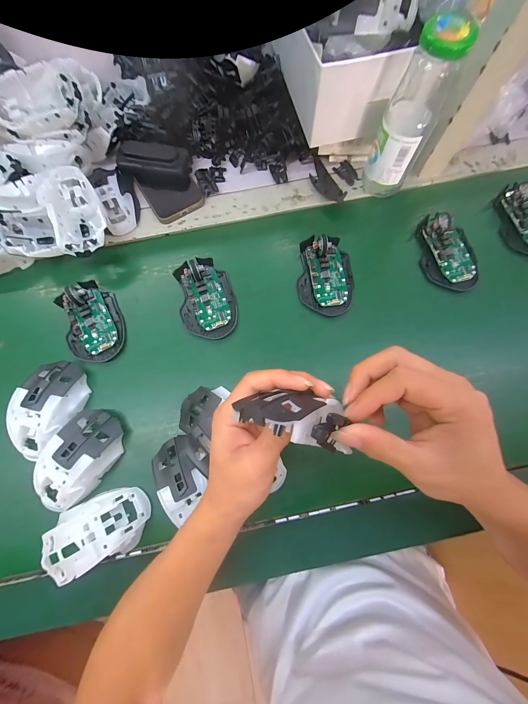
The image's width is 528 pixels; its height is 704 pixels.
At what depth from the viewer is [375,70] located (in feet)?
0.988

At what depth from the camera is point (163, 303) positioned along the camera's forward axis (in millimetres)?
361

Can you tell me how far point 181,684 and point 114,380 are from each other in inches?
46.69

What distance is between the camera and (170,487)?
27.4 cm

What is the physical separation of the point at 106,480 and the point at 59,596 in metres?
0.135

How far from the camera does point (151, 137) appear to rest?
0.408m

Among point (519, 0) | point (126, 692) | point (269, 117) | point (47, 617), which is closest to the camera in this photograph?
point (126, 692)

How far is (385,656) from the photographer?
253 mm

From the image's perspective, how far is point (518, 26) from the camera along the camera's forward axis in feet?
0.821

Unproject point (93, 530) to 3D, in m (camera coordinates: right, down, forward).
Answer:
(-0.175, 0.182, 0.266)

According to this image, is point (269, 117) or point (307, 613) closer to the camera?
point (307, 613)

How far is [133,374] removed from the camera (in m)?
0.335

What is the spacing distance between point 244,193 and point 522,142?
17.22 inches

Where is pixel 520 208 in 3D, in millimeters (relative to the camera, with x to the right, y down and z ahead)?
(358, -200, 378)

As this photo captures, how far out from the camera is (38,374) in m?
0.314

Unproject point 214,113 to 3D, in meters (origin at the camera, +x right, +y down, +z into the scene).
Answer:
(-0.074, -0.351, 0.397)

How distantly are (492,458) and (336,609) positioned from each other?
28.3 centimetres

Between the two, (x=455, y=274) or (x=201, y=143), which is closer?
(x=455, y=274)

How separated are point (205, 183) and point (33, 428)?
39.8cm

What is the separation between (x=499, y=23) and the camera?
0.257 m

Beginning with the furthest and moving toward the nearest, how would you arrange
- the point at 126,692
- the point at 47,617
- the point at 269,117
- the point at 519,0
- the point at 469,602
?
the point at 469,602
the point at 269,117
the point at 47,617
the point at 519,0
the point at 126,692

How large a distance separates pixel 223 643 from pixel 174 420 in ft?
3.563
